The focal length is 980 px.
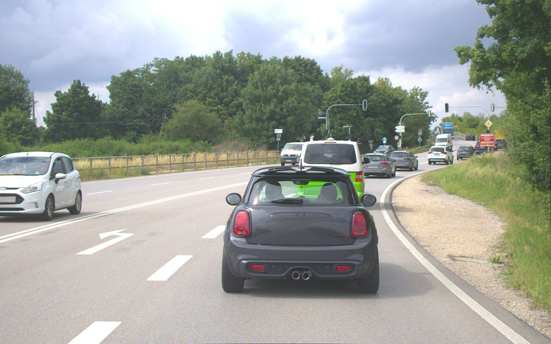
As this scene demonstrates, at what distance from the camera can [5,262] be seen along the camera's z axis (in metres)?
13.9

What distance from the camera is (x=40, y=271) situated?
12.8m

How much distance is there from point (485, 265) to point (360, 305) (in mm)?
4634

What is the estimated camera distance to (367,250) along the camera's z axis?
1013 cm

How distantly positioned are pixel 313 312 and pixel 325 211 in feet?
3.59

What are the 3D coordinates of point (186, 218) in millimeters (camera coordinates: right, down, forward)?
(-2053, 1160, 23194)

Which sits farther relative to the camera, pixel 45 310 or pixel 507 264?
pixel 507 264

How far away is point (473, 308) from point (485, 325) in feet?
3.37

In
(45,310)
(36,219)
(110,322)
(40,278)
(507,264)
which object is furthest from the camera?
(36,219)

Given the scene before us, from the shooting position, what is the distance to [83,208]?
26.5 m

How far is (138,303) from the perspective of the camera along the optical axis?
1020 cm

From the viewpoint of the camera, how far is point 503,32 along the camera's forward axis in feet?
84.0

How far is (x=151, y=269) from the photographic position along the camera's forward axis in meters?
13.2

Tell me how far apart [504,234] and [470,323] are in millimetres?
12819

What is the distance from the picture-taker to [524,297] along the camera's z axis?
11.0 meters

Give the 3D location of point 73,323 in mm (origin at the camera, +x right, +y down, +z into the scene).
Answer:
(-1817, 1404, 8949)

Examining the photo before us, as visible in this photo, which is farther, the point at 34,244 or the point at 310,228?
the point at 34,244

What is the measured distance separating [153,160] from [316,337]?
6403 cm

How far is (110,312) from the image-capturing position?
963 cm

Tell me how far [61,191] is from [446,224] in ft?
29.7

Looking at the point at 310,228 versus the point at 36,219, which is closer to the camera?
the point at 310,228

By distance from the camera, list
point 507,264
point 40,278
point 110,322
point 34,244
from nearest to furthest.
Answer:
point 110,322 < point 40,278 < point 507,264 < point 34,244

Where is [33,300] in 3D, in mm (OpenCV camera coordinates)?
(-2521, 1381, 10327)
